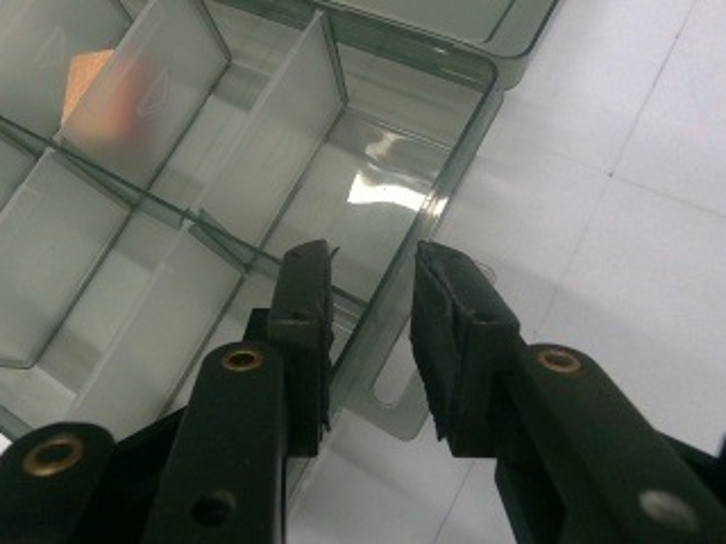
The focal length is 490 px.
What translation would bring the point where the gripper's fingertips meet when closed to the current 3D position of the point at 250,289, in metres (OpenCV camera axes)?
(-0.036, -0.001, 0.037)

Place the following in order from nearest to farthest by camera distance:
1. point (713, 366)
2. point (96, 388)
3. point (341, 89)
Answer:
point (96, 388) → point (713, 366) → point (341, 89)

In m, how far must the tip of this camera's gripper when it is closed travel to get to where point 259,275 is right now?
0.051

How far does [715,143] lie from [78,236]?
19.0cm

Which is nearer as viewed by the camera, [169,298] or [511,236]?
[169,298]

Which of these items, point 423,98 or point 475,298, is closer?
point 475,298

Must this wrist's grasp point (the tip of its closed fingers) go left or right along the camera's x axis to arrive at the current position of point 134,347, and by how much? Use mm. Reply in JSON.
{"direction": "left", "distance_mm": 56}

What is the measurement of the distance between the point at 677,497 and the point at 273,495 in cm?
3.9

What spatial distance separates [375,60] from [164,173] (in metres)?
0.082

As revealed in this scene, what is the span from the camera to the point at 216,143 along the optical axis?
16.7 centimetres

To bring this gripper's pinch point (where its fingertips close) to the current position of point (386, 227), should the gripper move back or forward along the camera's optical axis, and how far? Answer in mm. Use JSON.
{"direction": "forward", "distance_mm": 38}

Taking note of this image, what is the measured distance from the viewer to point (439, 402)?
8.4cm

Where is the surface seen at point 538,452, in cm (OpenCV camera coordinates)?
(2.2, 2.3, 6.3)

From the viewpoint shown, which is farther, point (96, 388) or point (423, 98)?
point (423, 98)

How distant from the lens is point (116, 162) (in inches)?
5.81

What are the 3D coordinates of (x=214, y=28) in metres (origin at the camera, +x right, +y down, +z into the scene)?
(-0.049, -0.080, 0.158)

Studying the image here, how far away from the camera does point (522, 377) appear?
7.0 cm

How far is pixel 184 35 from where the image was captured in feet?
0.490

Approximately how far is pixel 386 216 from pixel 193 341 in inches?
2.70

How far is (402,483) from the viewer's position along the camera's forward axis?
13.1 cm

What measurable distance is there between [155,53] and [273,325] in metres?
0.112

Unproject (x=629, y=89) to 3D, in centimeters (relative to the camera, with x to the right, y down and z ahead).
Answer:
(8.1, -5.6, 15.5)

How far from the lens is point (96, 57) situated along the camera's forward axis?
16.4 cm

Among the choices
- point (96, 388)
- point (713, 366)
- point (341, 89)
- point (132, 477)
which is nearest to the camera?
point (132, 477)

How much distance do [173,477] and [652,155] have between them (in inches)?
6.04

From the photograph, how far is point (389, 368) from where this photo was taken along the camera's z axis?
13.9 centimetres

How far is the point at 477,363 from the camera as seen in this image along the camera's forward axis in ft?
0.244
